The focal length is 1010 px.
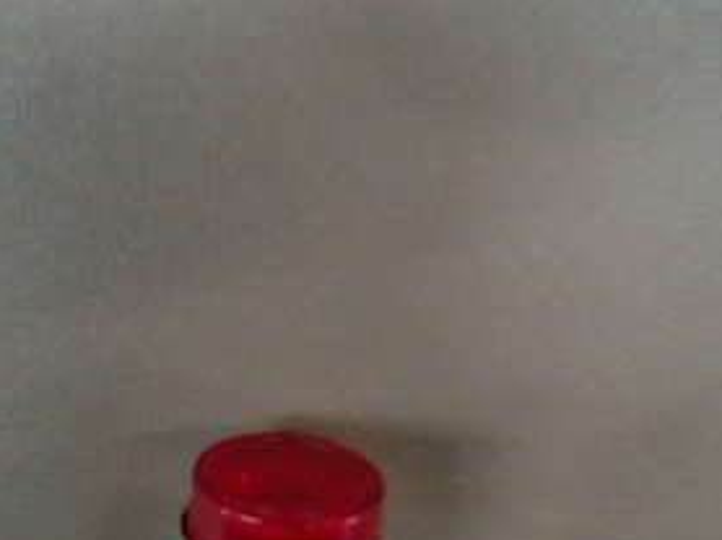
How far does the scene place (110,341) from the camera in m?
0.122

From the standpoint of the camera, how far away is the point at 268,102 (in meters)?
0.114

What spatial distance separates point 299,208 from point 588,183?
0.033m

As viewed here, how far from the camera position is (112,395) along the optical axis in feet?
0.405

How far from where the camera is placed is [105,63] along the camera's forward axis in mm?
113

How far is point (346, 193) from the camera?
0.116 metres

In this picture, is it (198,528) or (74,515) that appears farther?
(74,515)

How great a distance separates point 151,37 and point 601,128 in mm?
50

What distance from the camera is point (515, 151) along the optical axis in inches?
4.50

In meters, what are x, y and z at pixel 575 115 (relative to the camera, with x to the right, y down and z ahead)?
(0.023, -0.017, 0.113)

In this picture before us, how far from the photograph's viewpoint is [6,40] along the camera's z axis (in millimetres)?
113

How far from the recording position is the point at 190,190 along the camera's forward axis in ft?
0.382

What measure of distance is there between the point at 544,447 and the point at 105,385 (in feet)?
0.180

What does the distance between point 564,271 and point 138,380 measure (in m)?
0.053

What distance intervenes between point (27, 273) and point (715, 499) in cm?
8.9

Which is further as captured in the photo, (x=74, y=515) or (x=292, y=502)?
(x=74, y=515)

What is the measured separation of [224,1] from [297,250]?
0.028 metres

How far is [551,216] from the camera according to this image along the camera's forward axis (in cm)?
11.6

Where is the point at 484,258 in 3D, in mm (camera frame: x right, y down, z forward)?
(14, -1, 117)

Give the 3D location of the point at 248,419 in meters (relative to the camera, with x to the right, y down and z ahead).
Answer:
(-0.014, 0.019, 0.124)
